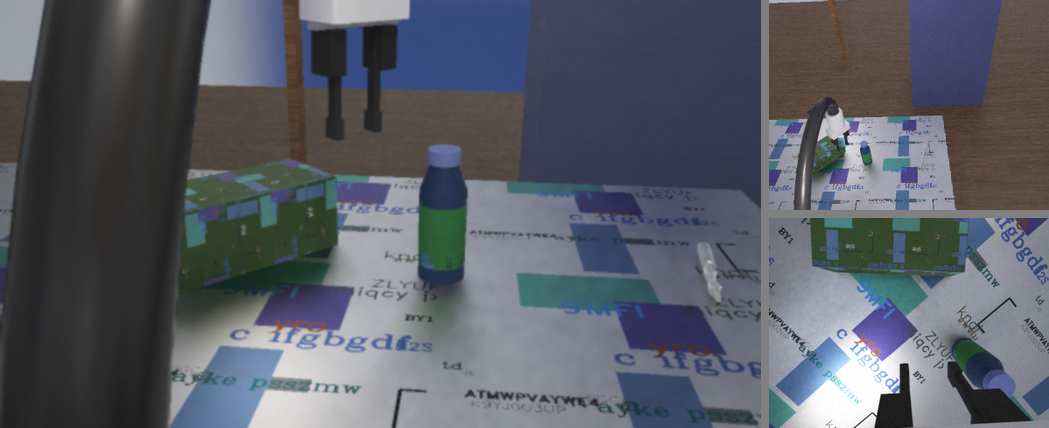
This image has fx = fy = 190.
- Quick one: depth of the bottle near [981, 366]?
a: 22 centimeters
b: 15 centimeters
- a
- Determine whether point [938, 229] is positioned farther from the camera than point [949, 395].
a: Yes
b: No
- b
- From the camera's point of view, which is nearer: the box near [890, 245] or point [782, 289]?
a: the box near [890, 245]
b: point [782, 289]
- a
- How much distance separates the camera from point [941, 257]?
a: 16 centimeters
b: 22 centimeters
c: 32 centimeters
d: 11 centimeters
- b
